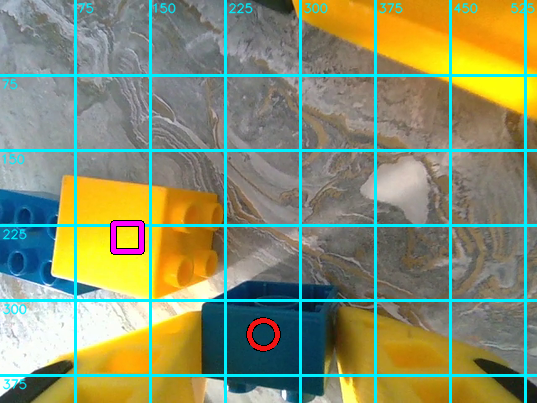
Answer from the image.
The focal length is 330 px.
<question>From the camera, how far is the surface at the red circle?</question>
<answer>78 mm</answer>
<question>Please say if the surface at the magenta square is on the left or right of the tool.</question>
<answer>Left</answer>
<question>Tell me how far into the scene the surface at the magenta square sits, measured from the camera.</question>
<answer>93 mm</answer>
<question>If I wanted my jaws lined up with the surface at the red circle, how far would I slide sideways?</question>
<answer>Left by 3 mm</answer>
